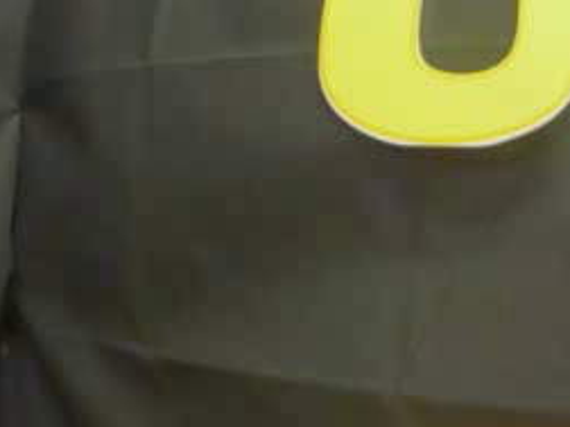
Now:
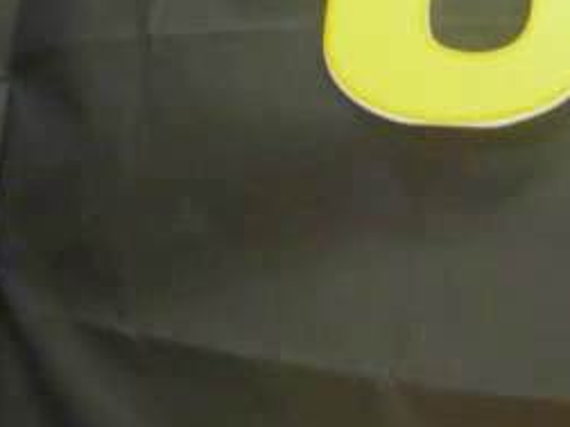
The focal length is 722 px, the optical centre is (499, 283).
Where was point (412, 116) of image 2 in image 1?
[407, 137]
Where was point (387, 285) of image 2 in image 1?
[391, 302]
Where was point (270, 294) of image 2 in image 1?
[279, 314]
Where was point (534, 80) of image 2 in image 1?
[524, 97]
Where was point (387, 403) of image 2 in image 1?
[396, 415]
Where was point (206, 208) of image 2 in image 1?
[215, 232]
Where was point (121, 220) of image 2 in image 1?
[134, 245]
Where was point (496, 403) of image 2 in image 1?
[500, 413]
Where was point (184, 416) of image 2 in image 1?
out of view
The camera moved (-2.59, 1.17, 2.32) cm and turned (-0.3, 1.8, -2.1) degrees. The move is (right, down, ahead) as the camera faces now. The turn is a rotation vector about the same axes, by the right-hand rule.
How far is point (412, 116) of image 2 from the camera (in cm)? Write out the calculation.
Same point in image 1: (407, 137)
Lens distortion: too large to triangulate
Estimated depth ≈ 75.8 cm
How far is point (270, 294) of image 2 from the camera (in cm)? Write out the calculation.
Same point in image 1: (279, 314)
Lens distortion: too large to triangulate
Estimated depth ≈ 77.8 cm
